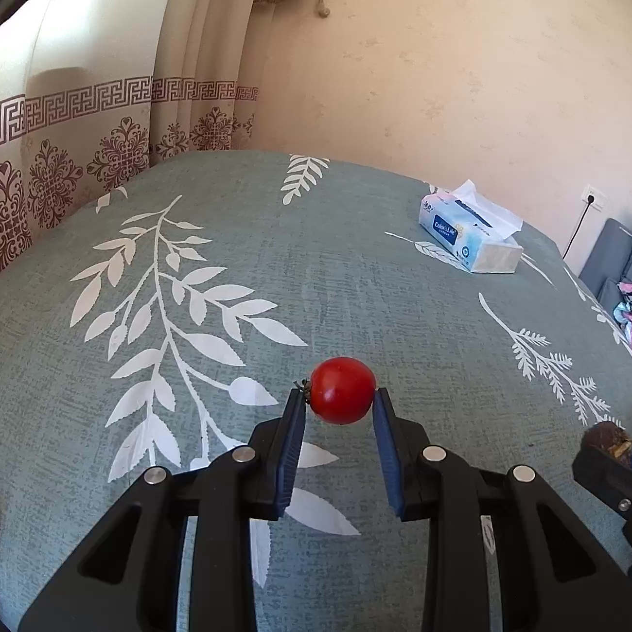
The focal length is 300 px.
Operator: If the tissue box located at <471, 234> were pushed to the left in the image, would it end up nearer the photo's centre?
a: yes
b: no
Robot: a
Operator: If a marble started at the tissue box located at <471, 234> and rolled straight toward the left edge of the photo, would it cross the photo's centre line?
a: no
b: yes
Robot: b
